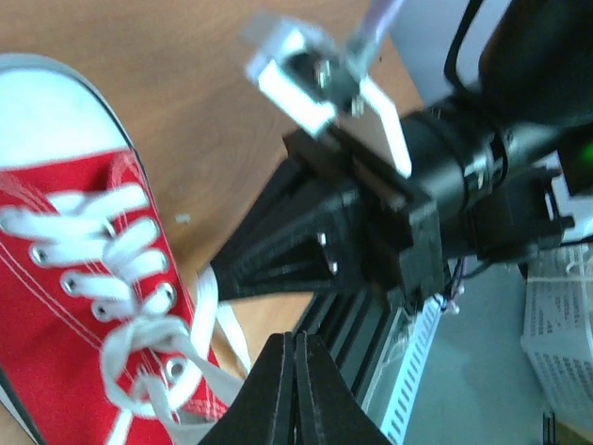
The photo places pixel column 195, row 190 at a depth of 24.4 centimetres.
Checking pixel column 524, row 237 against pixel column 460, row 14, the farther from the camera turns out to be pixel column 460, row 14.
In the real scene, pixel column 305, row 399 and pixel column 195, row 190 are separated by 20.1 centimetres, point to point.
